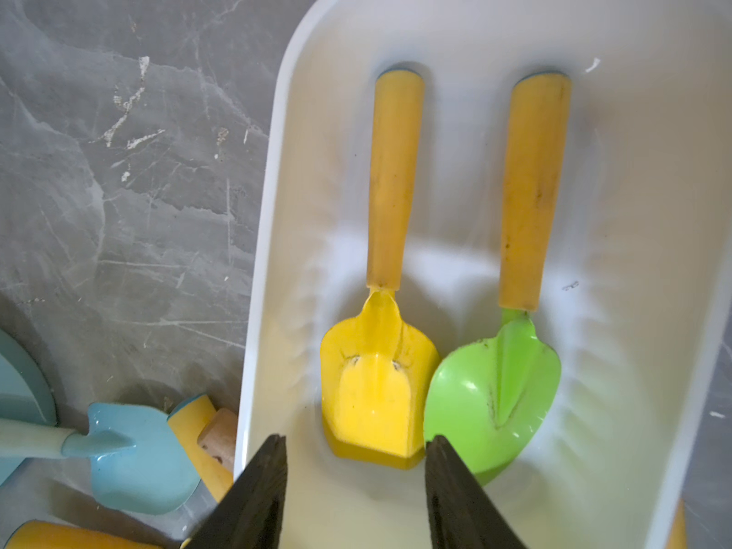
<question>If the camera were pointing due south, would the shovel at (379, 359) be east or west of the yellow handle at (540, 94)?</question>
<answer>East.</answer>
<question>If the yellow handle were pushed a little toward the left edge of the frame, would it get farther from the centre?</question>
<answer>No.</answer>
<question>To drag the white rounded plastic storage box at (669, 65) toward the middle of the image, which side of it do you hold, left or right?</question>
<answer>Left.</answer>
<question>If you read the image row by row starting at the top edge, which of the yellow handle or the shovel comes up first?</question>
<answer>The yellow handle.</answer>
